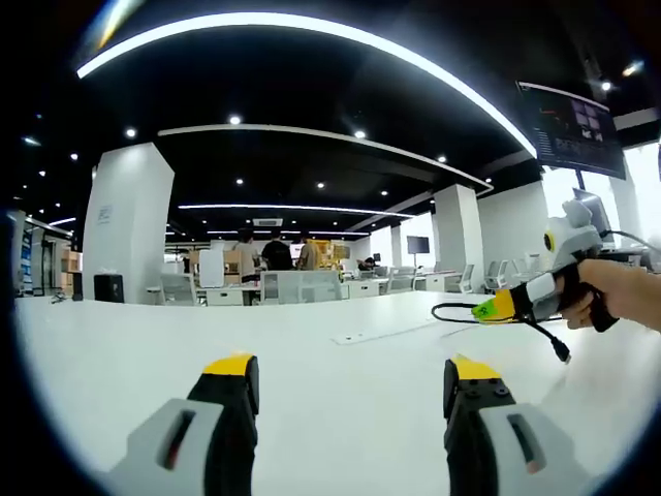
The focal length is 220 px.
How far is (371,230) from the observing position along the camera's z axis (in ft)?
19.907

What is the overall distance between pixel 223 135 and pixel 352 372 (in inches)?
139.64

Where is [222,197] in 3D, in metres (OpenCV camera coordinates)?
(-3.040, -1.380, 4.562)

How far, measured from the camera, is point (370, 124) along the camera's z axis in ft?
8.947

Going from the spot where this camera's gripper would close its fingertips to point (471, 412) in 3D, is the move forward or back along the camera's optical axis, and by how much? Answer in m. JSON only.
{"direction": "back", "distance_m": 0.064}

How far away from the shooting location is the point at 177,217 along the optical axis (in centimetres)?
449.4

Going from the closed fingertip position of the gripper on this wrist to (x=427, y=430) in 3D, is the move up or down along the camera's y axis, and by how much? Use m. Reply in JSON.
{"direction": "down", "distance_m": 0.106}

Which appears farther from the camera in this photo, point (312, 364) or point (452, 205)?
point (452, 205)

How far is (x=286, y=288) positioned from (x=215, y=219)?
5.100m

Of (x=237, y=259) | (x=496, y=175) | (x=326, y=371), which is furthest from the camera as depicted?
(x=496, y=175)

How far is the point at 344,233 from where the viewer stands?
5.979 metres

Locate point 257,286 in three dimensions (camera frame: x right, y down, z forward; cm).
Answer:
(-100.5, 36.4, 228.5)

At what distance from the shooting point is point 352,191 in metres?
5.040

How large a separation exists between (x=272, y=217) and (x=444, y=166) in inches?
172.62

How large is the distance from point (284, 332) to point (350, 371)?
0.270 metres

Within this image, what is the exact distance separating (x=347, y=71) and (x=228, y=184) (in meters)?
3.461

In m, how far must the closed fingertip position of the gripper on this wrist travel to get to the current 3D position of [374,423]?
0.118

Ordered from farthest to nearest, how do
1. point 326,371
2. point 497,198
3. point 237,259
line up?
point 497,198 → point 237,259 → point 326,371

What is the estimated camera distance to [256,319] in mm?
634

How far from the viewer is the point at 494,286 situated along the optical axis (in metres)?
3.624

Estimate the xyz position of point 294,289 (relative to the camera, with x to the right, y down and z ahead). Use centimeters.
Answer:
(-36.1, 24.5, 146.3)

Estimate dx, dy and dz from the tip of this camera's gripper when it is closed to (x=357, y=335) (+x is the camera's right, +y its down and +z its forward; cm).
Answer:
(2.7, 12.9, 33.7)

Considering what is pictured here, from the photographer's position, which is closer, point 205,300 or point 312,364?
point 312,364

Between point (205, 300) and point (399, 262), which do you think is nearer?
point (205, 300)

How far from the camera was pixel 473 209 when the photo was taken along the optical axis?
13.433 ft

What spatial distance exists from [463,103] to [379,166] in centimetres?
206.6

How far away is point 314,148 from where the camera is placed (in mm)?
3254
